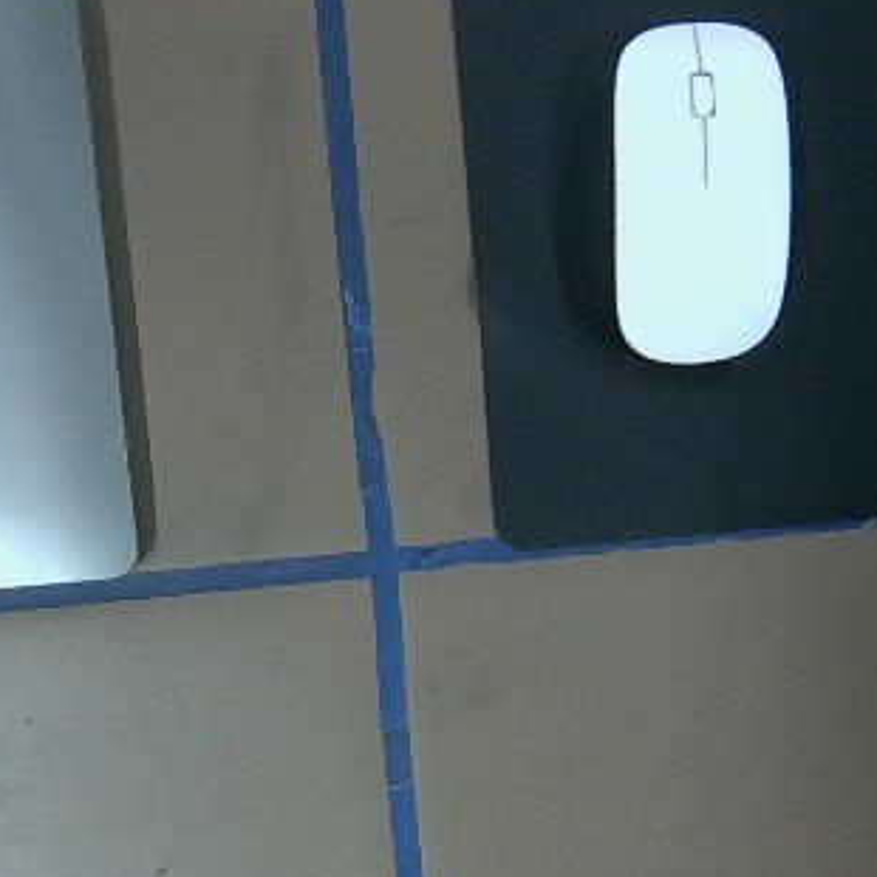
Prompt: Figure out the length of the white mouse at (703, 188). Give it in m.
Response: 0.111 m

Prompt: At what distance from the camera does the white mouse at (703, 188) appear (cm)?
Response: 43.9 cm

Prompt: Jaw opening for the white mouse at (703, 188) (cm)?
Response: 5.9 cm

